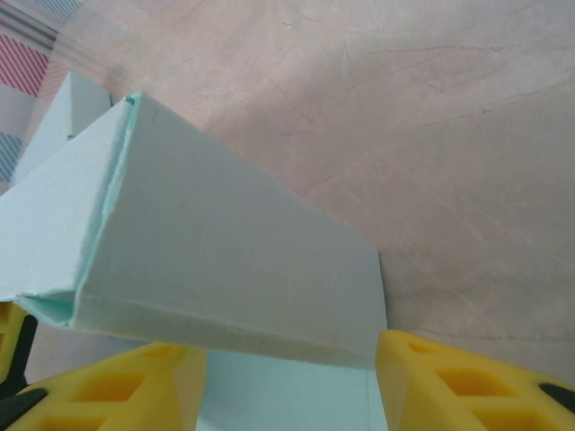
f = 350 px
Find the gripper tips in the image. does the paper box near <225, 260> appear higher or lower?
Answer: higher
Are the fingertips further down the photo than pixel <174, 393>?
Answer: no
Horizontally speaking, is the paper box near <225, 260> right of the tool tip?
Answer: no
